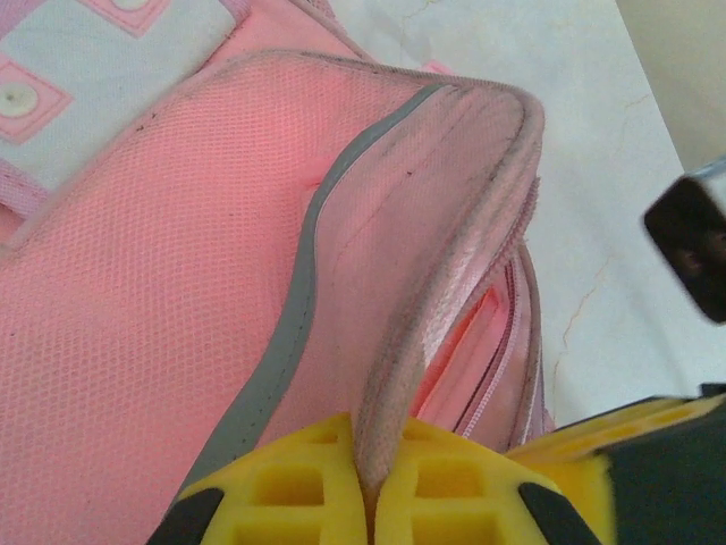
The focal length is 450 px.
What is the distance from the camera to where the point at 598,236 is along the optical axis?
396mm

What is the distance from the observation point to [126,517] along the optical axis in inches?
5.23

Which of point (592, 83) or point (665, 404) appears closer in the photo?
point (665, 404)

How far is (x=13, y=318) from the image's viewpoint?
5.50 inches

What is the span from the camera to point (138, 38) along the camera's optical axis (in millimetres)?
186

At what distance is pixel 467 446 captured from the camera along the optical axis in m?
0.075

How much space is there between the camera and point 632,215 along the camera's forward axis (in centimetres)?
42.7

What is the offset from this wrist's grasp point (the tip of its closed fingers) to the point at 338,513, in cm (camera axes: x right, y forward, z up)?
(-0.5, -3.6, 0.4)

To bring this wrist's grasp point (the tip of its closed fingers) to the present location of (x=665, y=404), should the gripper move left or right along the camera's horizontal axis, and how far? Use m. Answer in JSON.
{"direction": "right", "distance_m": 0.081}

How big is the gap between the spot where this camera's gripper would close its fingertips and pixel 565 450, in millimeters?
49

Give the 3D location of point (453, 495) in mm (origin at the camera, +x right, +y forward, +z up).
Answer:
(14, 71, -36)

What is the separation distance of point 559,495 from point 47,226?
16.9cm

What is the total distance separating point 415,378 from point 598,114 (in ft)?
1.548

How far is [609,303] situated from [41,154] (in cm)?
40.1

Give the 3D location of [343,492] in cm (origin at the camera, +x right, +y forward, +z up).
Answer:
(-0.3, 6.2, -3.1)

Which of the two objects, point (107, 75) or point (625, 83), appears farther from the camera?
point (625, 83)

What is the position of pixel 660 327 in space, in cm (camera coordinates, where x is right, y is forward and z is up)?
(27.1, 40.3, -5.1)

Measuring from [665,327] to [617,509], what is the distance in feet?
1.271

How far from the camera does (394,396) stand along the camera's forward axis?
2.79 inches

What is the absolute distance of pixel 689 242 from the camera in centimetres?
14.2

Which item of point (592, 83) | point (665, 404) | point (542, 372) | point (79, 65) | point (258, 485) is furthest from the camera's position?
point (592, 83)

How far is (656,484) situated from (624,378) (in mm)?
319

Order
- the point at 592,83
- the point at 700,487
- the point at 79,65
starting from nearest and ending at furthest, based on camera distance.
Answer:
the point at 700,487
the point at 79,65
the point at 592,83

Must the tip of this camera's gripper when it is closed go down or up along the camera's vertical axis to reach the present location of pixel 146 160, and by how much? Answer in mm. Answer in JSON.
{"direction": "up", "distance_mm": 77}

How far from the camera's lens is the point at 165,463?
14.0 cm

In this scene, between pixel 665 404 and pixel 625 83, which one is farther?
pixel 625 83

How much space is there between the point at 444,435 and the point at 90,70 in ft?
0.629
